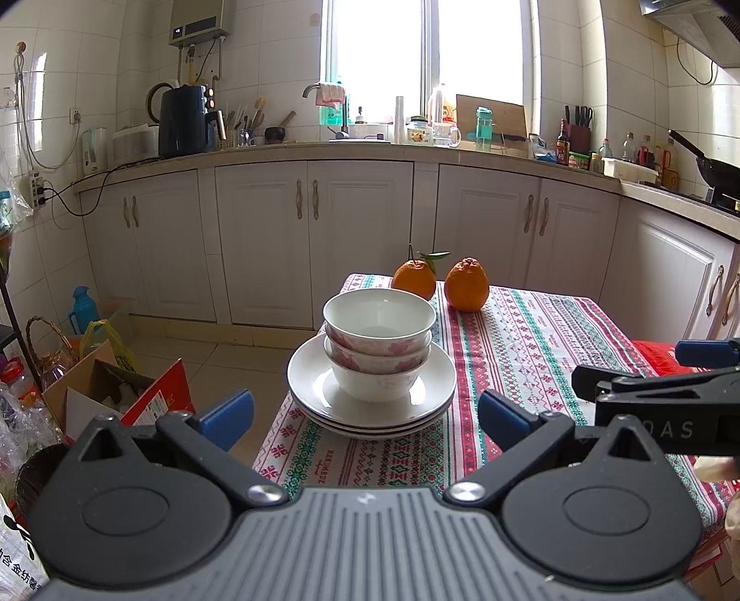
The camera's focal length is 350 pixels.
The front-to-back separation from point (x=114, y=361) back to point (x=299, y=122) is 641 mm.
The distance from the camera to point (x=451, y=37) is 1308 mm.
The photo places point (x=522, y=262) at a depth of 1210 mm.
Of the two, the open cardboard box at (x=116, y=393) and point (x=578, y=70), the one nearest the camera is the open cardboard box at (x=116, y=393).
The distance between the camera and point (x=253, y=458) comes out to 963 mm.
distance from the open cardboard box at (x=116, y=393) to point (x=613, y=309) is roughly 1805 mm
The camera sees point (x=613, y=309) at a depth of 1128 mm.
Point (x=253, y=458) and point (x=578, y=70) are 2250 mm apart.
